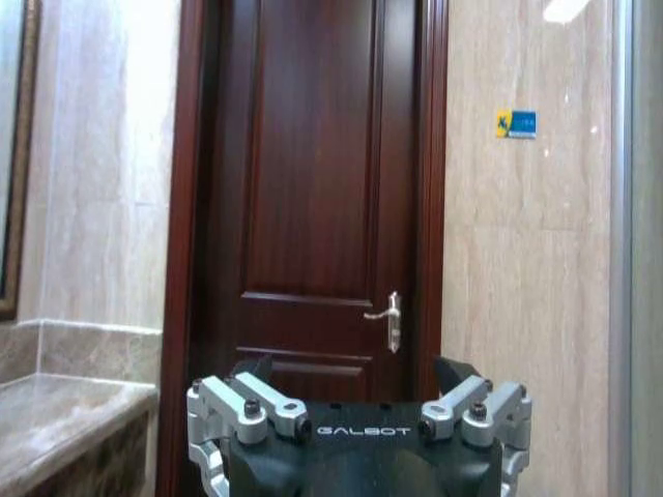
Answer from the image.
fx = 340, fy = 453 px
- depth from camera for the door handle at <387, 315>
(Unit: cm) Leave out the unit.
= 107.0
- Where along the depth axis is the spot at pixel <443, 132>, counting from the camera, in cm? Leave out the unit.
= 99.9
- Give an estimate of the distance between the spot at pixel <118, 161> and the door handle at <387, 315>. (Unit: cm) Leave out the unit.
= 89.9
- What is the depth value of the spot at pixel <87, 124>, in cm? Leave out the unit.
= 102.1
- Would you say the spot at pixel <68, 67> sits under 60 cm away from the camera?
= no
